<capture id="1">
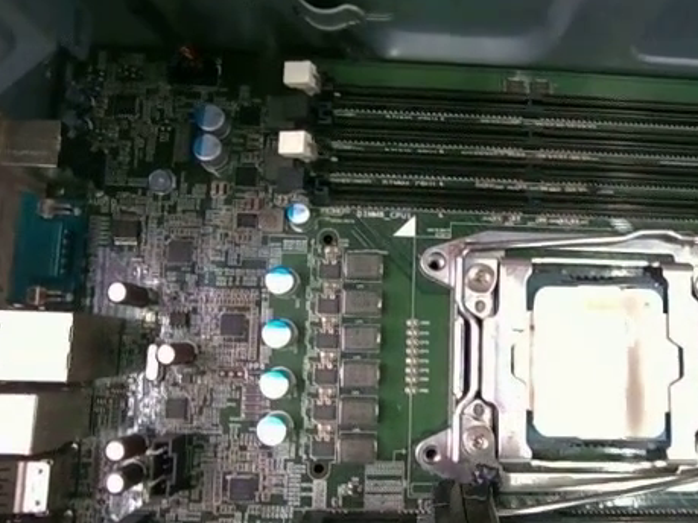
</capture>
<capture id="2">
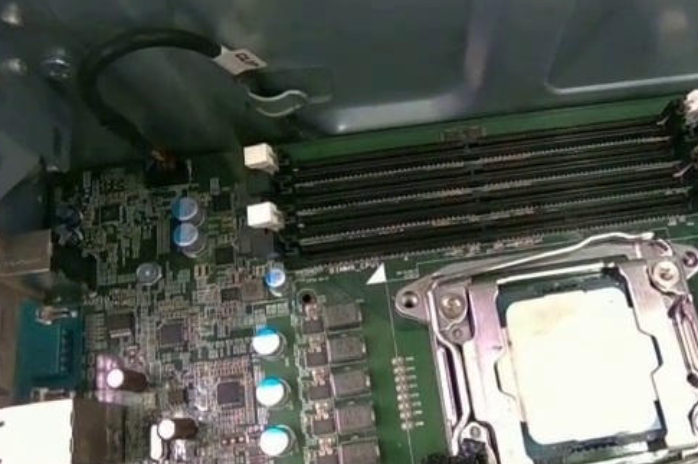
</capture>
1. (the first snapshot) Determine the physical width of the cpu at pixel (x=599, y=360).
The real-world width of the cpu at pixel (x=599, y=360) is close to 4.4 cm.
